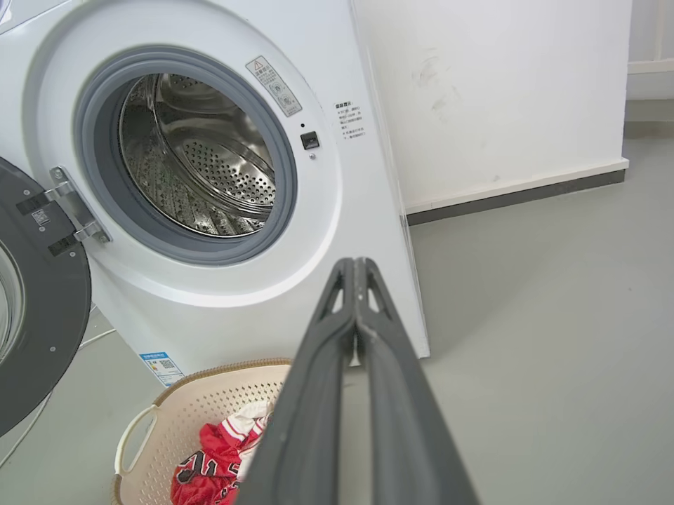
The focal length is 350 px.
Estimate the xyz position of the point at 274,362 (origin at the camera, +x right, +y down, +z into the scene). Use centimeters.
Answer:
(-11.2, 19.5, 62.4)

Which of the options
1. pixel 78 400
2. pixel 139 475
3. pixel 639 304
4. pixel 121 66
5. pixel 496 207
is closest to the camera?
pixel 121 66

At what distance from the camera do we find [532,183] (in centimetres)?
105.8

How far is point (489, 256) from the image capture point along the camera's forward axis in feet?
3.060

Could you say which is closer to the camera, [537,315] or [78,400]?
[537,315]

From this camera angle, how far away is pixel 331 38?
1.317 ft

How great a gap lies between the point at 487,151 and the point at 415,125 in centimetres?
23.5

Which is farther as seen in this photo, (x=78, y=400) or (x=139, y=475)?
(x=78, y=400)

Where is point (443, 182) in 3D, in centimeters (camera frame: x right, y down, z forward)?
(34.0, -22.6, 109.7)

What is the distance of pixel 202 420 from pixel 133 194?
441mm

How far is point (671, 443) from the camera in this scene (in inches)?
17.95

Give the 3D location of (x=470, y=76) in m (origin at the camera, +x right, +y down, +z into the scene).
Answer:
(0.365, -0.487, 0.927)

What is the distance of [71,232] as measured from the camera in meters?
0.573

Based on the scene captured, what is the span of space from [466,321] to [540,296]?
0.178 meters

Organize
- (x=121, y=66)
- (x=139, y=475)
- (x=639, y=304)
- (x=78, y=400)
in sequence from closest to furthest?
1. (x=121, y=66)
2. (x=139, y=475)
3. (x=639, y=304)
4. (x=78, y=400)

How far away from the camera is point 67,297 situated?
572mm

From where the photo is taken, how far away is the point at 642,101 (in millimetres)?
1298

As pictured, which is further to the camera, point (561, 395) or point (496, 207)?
point (496, 207)

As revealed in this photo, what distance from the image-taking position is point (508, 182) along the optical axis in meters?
1.067

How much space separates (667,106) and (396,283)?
1.482 metres

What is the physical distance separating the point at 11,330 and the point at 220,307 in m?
0.300

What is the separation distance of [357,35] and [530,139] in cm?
81.8

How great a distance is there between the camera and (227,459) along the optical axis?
23.81 inches
